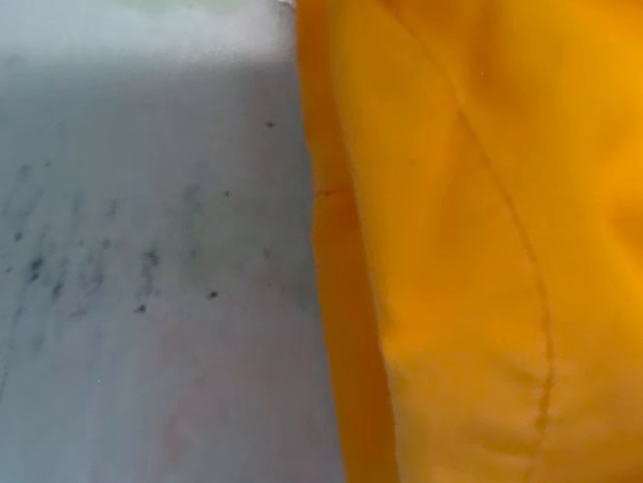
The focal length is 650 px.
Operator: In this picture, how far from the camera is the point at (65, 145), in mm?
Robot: approx. 140 mm
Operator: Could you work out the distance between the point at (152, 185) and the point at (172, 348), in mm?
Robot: approx. 32 mm
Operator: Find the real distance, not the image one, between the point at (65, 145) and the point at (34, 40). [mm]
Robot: approx. 22 mm
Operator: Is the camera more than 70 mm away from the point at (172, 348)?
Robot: yes
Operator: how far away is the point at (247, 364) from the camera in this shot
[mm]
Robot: approx. 133 mm
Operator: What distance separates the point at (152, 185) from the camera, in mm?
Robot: approx. 139 mm
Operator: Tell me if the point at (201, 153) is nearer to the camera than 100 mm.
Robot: no
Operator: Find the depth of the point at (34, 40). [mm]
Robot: approx. 143 mm
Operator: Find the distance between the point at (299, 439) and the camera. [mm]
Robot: approx. 130 mm
